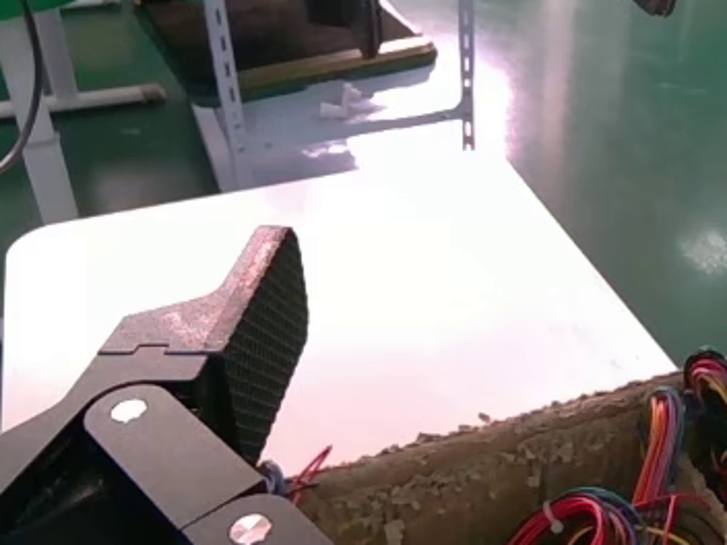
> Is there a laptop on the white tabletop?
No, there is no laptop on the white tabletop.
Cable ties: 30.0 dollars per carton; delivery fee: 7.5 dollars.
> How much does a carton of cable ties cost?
A carton of cable ties costs 30.0 dollars.
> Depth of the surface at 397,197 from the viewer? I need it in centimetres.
110.9 centimeters
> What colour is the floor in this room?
Green
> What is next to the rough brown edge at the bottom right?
Bundles of colourful wires
